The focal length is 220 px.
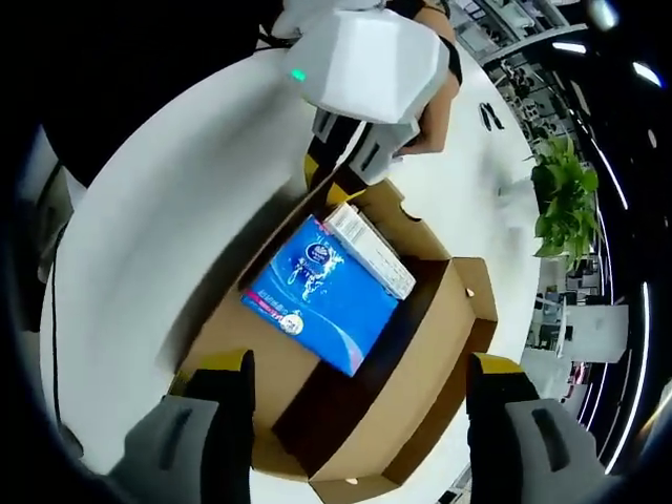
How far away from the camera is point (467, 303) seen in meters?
0.281

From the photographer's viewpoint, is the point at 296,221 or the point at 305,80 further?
the point at 296,221

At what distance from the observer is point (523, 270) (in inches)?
25.22

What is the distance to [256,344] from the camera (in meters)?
0.212

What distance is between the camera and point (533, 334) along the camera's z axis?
2530 millimetres

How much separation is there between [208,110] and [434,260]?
13.36 inches

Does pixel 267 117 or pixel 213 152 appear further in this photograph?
pixel 267 117

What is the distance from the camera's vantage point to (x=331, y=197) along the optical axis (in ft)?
0.664

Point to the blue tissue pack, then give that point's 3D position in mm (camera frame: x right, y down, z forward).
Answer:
(320, 294), at (-26, 31, 189)

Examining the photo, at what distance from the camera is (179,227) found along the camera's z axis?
0.582ft

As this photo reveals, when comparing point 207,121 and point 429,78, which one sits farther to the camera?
point 207,121

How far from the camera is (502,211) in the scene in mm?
534

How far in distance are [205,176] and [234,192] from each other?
41mm

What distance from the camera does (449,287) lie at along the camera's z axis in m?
0.239

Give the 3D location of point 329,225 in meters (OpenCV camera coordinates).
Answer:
(-0.019, -0.030, 0.195)

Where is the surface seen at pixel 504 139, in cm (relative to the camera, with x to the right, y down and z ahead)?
(68.0, -52.9, 69.9)

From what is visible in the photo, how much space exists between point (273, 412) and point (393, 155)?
297mm

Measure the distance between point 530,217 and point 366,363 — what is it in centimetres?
57.1
